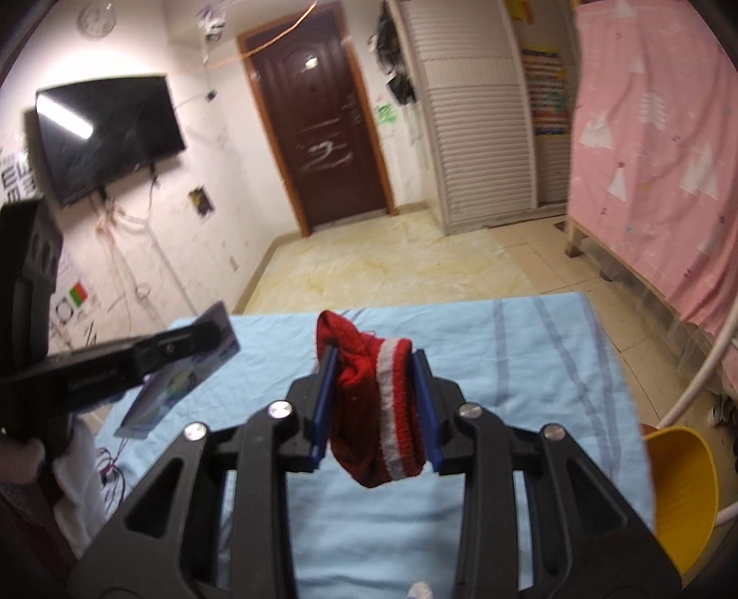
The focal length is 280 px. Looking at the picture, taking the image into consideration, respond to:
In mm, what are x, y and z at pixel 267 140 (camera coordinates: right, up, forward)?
(-903, 1275, 2055)

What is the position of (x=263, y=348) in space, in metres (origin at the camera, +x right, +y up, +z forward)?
(-0.122, -0.064, 0.294)

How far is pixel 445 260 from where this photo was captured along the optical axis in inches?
67.74

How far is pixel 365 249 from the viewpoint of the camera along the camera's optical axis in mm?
2090

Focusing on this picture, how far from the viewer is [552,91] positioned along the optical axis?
1.339 meters

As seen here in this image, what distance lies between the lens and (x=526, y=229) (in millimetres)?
1789

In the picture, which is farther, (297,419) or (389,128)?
(389,128)

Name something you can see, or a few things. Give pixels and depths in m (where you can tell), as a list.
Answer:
- yellow bin (683,489)
- red knitted sock (369,406): 0.099 m

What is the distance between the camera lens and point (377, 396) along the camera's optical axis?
0.333 feet

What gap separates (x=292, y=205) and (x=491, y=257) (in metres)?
1.735

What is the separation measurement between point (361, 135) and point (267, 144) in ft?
2.643

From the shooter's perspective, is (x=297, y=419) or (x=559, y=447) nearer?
(x=559, y=447)

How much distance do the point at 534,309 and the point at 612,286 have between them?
4.738 ft

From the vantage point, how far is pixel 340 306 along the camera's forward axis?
1608 mm

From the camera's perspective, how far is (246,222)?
2.123 metres

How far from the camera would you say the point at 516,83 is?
1314 millimetres

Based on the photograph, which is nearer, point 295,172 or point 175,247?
point 175,247

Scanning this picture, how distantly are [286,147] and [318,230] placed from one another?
84.3 centimetres
